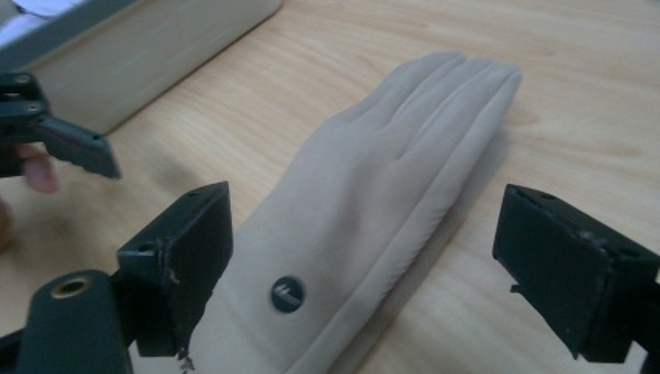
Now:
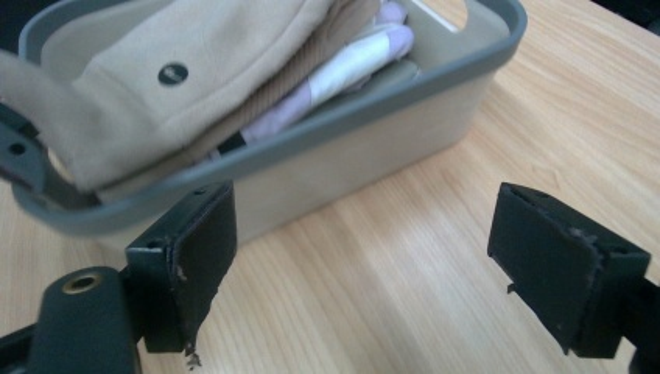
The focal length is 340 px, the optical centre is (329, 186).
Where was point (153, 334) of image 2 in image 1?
on the gripper
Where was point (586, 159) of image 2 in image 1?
out of view
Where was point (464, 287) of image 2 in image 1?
[289, 69]
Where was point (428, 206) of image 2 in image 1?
[263, 46]
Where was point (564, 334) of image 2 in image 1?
on the gripper
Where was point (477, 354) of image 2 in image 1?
[299, 92]
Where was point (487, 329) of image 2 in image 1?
[305, 80]
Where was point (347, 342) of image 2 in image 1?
[219, 120]
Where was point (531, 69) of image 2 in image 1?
out of view
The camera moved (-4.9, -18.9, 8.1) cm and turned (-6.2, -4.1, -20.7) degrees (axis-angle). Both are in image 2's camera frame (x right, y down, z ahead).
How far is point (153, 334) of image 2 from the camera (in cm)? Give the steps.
In image 1: it moves with the camera, so can't triangulate
Depth ≈ 6.5 cm
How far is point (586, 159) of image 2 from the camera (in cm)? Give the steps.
In image 1: out of view, so can't triangulate
Depth ≈ 23.3 cm
